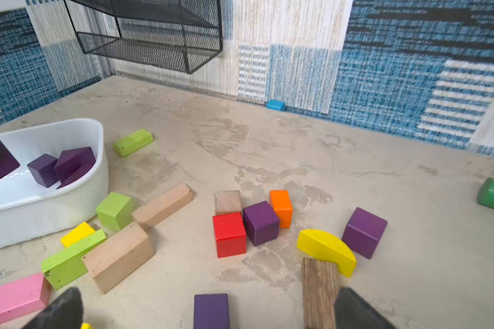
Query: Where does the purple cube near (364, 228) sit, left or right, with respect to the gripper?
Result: Right
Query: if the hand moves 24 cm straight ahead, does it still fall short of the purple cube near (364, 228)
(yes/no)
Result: No
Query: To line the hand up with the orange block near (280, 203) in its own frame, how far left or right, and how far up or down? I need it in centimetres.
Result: 7.6 cm right, 7.7 cm down
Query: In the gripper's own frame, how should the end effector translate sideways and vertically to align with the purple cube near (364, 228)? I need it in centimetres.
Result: 14.9 cm right, 7.8 cm down
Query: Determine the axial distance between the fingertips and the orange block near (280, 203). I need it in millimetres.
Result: Approx. 172 mm
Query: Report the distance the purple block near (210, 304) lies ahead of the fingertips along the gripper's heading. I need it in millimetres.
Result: Approx. 83 mm
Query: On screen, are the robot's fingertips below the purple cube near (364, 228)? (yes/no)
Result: Yes
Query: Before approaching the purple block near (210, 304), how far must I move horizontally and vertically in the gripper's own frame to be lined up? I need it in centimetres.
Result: 0.1 cm left, 11.2 cm down
